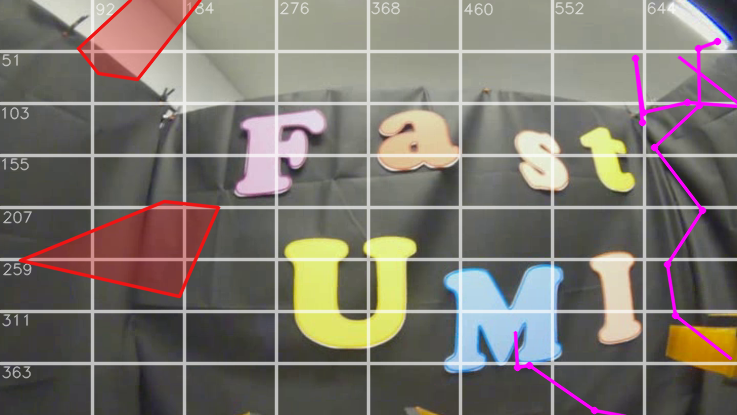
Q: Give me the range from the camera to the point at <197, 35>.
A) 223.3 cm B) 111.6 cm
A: A) 223.3 cm
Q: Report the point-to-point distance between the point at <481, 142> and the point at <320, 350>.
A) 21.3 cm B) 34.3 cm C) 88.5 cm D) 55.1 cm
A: C) 88.5 cm
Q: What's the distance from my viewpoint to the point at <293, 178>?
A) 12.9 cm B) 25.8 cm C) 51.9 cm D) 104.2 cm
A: D) 104.2 cm
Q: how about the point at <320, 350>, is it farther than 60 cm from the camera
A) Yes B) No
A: A) Yes
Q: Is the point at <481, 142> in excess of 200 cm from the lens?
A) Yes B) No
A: B) No
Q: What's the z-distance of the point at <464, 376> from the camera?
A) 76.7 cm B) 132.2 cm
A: A) 76.7 cm
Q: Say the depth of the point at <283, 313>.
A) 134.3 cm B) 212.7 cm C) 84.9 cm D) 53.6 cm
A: C) 84.9 cm
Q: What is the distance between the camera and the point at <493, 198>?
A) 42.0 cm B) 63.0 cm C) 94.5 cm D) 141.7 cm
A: C) 94.5 cm
